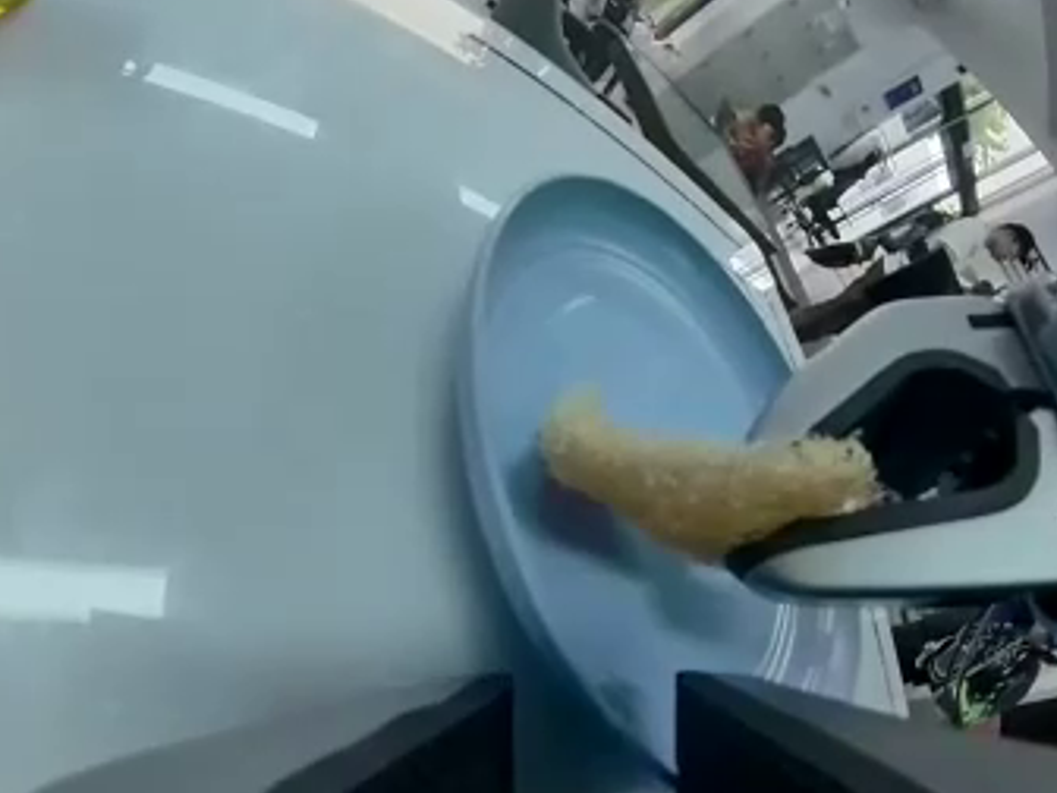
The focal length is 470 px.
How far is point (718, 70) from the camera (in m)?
3.25
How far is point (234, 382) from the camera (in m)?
0.09
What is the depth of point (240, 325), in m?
0.10
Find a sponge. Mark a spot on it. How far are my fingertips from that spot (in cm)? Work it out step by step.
Where the fingertips would meet: at (622, 669), depth ~ 11.0 cm
Sponge: at (703, 501), depth ~ 11.7 cm
Forward = object depth - fingertip depth = 11.7 - 11.0 = 0.7 cm
Right of the fingertips ~ 2.0 cm
Down from the fingertips ~ -4.1 cm
Total distance = sqrt(forward**2 + right**2 + down**2) = sqrt(0.7**2 + 2.0**2 + (-4.1)**2) = 4.6 cm
